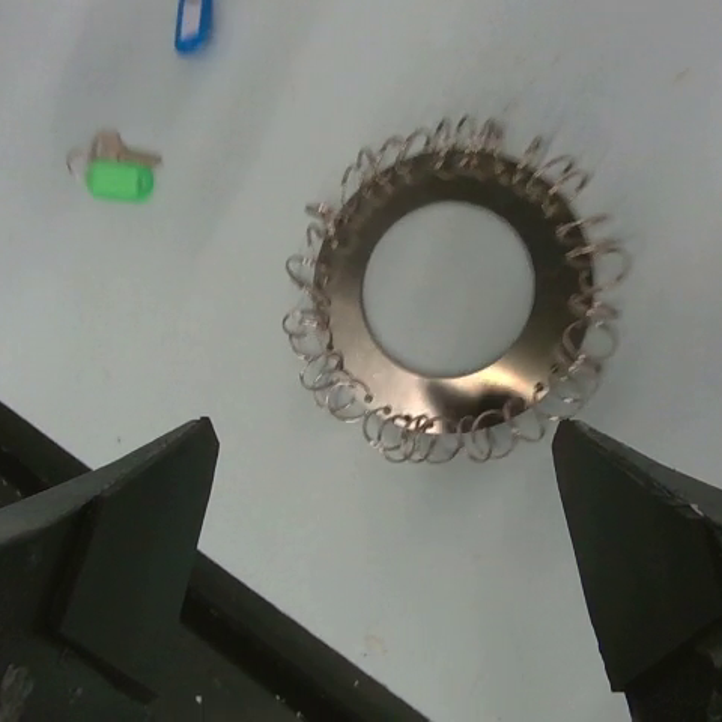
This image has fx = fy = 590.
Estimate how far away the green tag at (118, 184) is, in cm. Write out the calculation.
Actual size ~ 2.2 cm
Edge pixels: (117, 198), (121, 161)
Apparent size = sqrt((121 - 117)**2 + (198 - 161)**2) = 37 px
Distance = focal length * actual size / apparent size = 590 * 2.2 / 37 = 35.1 cm
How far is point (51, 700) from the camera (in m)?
0.080
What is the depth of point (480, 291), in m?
0.285
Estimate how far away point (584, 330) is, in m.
0.269
